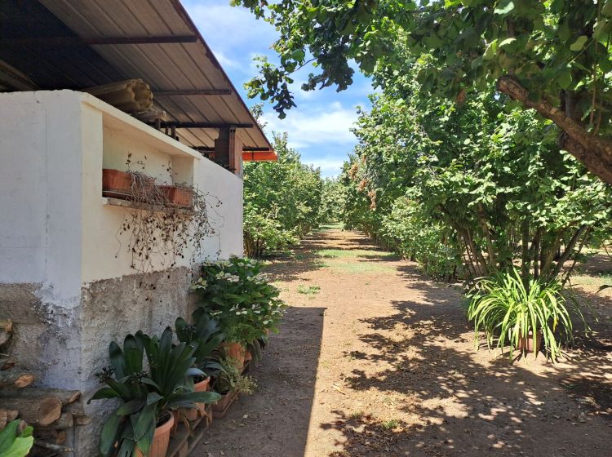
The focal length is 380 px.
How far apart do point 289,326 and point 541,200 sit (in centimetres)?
464

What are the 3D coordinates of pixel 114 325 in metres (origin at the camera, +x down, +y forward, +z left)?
(0.71, 2.78, 1.41)

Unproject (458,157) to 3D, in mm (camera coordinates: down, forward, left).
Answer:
(-1219, 6438, -2599)

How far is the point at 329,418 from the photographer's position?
3.76 metres

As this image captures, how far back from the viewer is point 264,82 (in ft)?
12.9

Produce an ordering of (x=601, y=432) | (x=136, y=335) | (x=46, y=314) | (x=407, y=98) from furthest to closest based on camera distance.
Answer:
(x=407, y=98), (x=601, y=432), (x=136, y=335), (x=46, y=314)

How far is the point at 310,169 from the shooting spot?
3828 centimetres

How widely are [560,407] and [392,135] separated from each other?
15.5 ft

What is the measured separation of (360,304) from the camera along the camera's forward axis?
29.5ft

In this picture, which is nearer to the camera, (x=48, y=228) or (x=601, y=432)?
(x=48, y=228)

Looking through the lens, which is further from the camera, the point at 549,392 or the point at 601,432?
the point at 549,392

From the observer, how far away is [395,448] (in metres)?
3.22

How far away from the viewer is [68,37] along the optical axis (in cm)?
317

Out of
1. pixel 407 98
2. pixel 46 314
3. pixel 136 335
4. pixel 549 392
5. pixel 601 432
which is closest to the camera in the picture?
pixel 46 314

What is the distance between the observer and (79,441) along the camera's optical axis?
240cm

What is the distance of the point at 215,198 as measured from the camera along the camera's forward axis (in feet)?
16.1

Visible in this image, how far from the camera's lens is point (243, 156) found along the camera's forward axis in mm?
7449

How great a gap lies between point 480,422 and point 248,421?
2236 mm

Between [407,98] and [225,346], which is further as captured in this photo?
[407,98]

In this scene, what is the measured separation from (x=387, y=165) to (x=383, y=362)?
3458 mm

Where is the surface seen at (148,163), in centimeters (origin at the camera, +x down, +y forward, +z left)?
(-63, 365, 153)

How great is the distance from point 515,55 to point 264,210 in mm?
13424

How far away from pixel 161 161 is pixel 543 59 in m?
3.60
